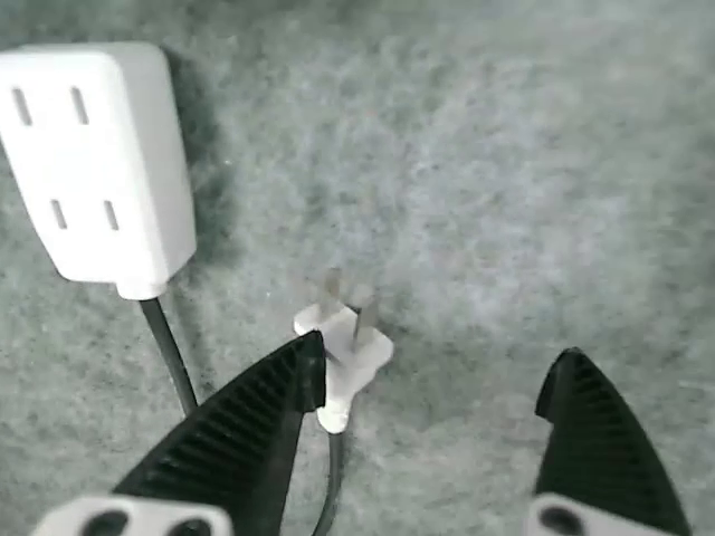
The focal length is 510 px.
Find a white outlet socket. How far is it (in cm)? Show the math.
Pixel: (95, 163)
Edges: (73, 44), (120, 292)
Size in pixels = sqrt((120 - 73)^2 + (292 - 44)^2) = 252 px
Actual size: about 5.6 cm
Depth = focal length * actual size / size in pixels = 510 * 5.6 / 252 = 11.3 cm
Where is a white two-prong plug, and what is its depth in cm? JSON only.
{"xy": [342, 335], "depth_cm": 13.9}
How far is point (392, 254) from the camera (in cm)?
13.2
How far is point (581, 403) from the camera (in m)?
0.101
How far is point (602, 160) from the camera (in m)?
0.115
